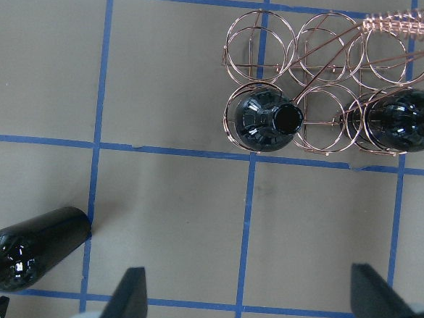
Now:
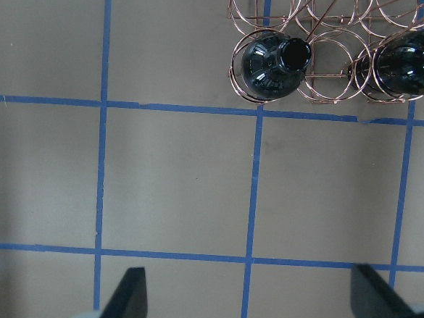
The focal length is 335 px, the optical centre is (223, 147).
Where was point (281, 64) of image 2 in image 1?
[273, 127]
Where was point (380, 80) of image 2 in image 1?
[371, 133]
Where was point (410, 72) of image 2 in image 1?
[400, 130]
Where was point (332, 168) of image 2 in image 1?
[324, 214]
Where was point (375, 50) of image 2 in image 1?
[365, 104]
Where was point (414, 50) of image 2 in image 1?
[404, 109]
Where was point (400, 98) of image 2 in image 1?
[391, 152]
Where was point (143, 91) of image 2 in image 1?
[136, 134]
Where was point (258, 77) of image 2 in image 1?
[250, 131]
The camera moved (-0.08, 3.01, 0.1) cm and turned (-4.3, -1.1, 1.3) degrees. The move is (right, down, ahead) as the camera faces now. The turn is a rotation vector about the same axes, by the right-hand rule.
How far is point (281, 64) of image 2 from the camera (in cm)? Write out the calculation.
Match in image 1: (273, 127)
Lens distortion: small
Corrected for the turn = (273, 127) rotated by (4.3, 1.1, -1.3) degrees = (279, 100)
Parallax in y = 100 - 64 = 36 px
Pixels from centre = 100 - 147 = -47 px
Depth = (focal length · move down - pixels from centre · move ahead) / parallax = (335 · 3.01 - (-47) · 0.1) / 36 = (1008.35 - (-4.7)) / 36 = 1013.05 / 36 = 28.1 cm
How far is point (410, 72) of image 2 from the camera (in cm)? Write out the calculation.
Match in image 1: (400, 130)
Lens distortion: small
Corrected for the turn = (400, 130) rotated by (4.3, 1.1, -1.3) degrees = (409, 100)
Parallax in y = 100 - 72 = 28 px
Pixels from centre = 100 - 147 = -47 px
Depth = (focal length · move down - pixels from centre · move ahead) / parallax = (335 · 3.01 - (-47) · 0.1) / 28 = (1008.35 - (-4.7)) / 28 = 1013.05 / 28 = 36.2 cm
